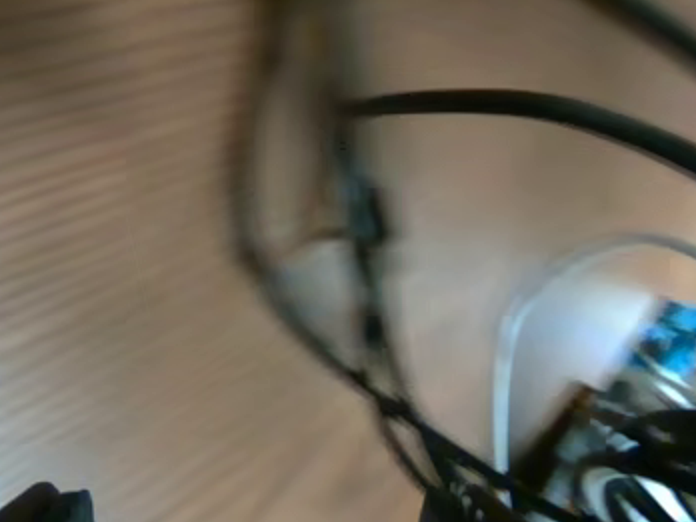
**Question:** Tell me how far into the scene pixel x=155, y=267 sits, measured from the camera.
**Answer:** 16.2 centimetres

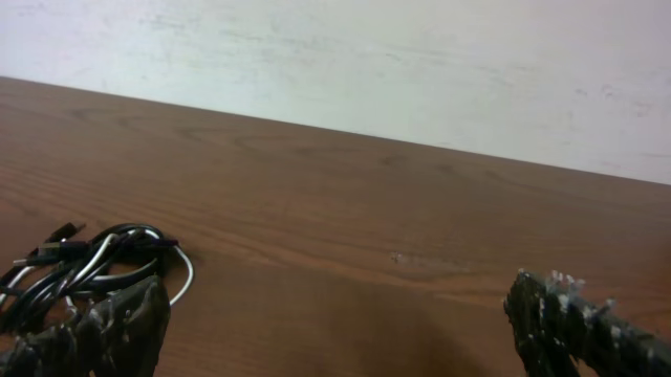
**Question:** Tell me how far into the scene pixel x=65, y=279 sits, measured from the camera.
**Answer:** 26.4 centimetres

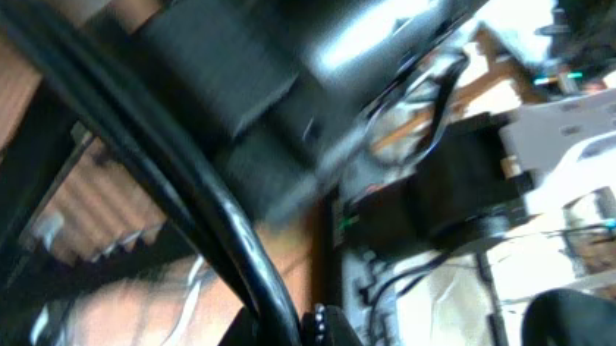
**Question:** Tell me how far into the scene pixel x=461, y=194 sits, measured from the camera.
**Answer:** 31.8 centimetres

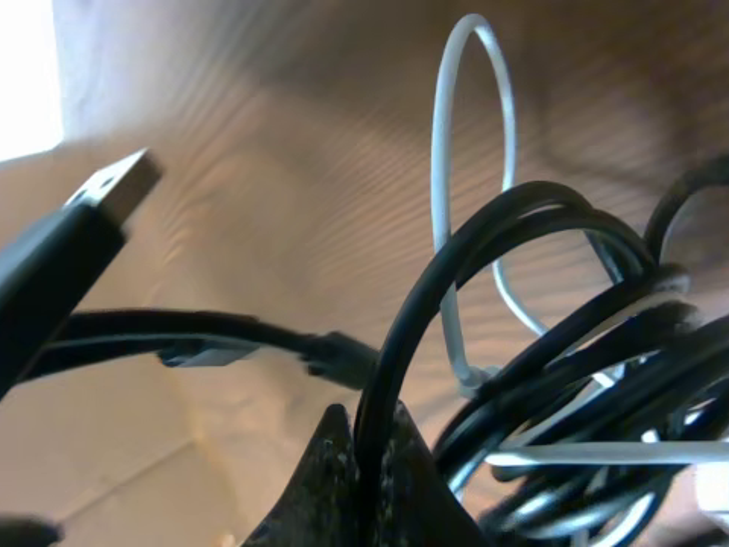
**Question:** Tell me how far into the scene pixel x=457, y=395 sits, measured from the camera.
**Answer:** 25.4 centimetres

